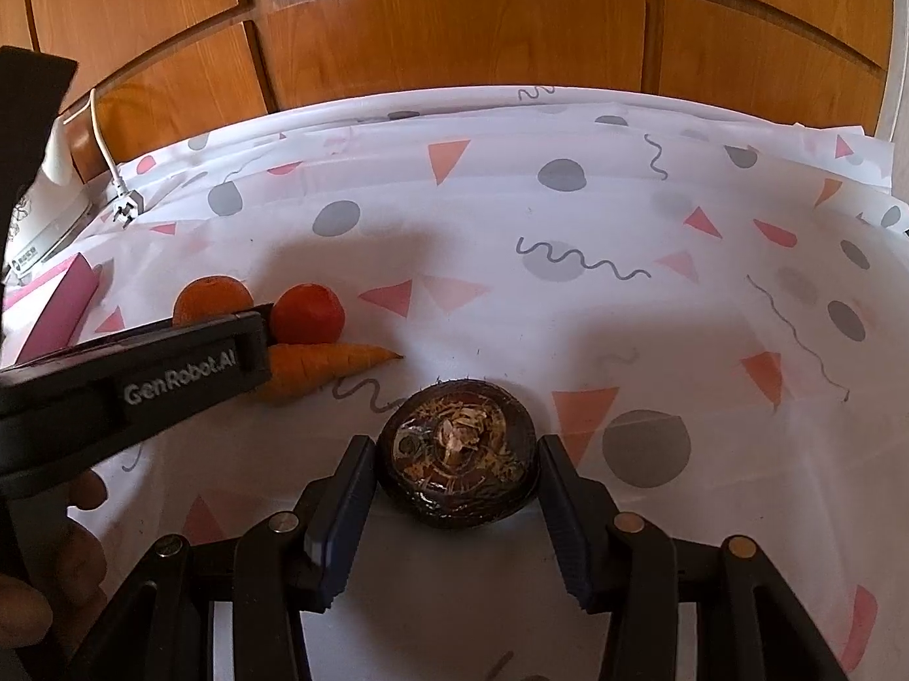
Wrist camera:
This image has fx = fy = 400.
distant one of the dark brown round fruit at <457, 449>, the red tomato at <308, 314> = the red tomato
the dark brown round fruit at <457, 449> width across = 4.3 cm
